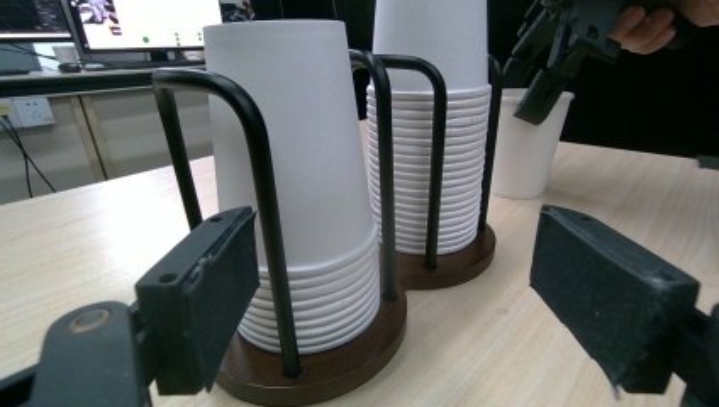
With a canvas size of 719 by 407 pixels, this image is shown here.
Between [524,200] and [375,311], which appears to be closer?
[375,311]

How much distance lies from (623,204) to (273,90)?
322 mm

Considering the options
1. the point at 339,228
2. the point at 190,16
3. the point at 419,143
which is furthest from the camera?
the point at 190,16

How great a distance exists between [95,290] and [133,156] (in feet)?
4.843

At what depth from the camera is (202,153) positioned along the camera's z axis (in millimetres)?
1664

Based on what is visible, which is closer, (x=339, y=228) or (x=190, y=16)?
(x=339, y=228)

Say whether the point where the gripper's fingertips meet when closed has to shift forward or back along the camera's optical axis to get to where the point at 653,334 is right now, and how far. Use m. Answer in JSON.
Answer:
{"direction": "back", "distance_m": 0.054}

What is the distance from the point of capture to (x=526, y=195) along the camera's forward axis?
340mm

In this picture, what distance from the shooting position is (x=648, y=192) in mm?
339

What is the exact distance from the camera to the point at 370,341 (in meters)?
0.168

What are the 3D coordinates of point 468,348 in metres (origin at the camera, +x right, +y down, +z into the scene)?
(0.052, 0.070, 0.177)

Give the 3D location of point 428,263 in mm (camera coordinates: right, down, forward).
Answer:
(40, 35, 219)

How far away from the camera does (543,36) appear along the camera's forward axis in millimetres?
321

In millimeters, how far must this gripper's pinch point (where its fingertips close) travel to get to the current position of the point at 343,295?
58

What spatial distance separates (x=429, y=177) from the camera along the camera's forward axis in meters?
0.211

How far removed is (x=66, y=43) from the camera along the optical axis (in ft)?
5.042

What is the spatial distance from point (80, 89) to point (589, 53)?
5.118 ft

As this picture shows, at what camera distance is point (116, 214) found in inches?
13.41

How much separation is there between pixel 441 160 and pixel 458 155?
0.023 meters

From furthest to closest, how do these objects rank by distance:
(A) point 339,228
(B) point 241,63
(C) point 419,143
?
1. (C) point 419,143
2. (A) point 339,228
3. (B) point 241,63

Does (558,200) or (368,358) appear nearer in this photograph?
(368,358)

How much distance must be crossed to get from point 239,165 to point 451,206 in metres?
0.130

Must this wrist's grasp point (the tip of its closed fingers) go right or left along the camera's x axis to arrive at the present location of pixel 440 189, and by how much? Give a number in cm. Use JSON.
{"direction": "right", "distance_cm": 3.4}

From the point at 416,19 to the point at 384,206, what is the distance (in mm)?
98

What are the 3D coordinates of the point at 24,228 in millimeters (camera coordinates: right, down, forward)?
(-296, 21, 322)

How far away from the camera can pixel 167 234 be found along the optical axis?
0.302 metres

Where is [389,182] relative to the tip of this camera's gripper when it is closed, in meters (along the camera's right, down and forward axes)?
(0.004, -0.017, 0.056)
